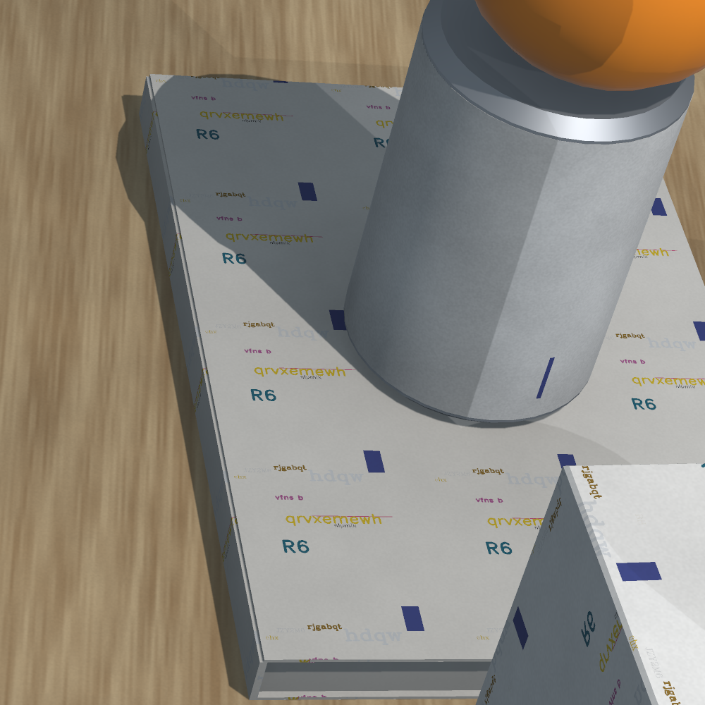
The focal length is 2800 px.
Input: I'd like to know which is nearer the camera: the point at (315, 115) or the point at (464, 657). Use a full sentence.
Output: Out of the point at (315, 115) and the point at (464, 657), closest to the camera is the point at (464, 657).
Input: Tell me the distance from the viewpoint to the can at (502, 223). Answer in inches. Use a full sentence.
Output: From the lens, the can at (502, 223) is about 28.8 inches away.
Input: Taking depth into account, what's the distance between the point at (464, 657) and the point at (331, 555) (inches)? Use a full sentence.
Output: distance from the point at (464, 657) to the point at (331, 555) is roughly 1.8 inches
Input: Looking at this photo, is the point at (614, 621) or the point at (331, 555) farther from where the picture was taken? Use a full sentence.
Output: Out of the point at (614, 621) and the point at (331, 555), the one further from the camera is the point at (331, 555).
